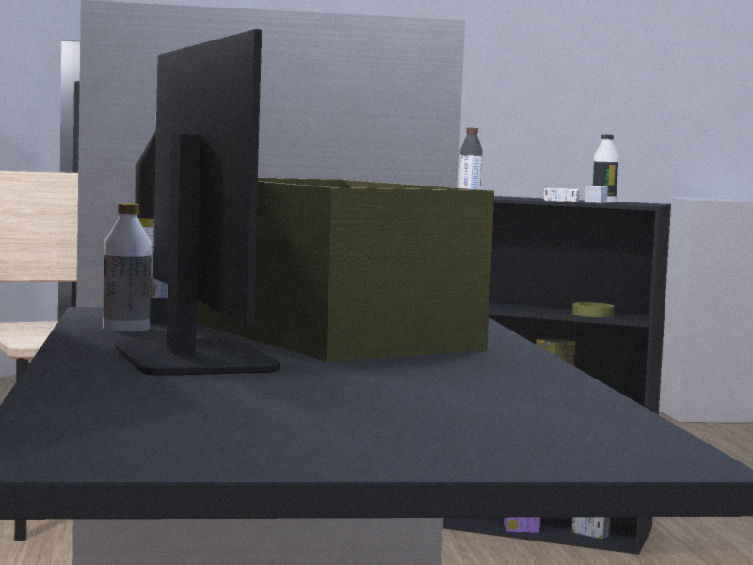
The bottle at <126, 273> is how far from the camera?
1.87 m
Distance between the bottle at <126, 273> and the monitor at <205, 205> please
0.33 m
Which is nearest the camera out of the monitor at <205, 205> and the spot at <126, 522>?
the monitor at <205, 205>
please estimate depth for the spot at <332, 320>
1.68 m
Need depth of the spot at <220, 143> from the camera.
1.52 m
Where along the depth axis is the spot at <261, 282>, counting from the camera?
1.82 m
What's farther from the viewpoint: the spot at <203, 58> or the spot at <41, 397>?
the spot at <203, 58>
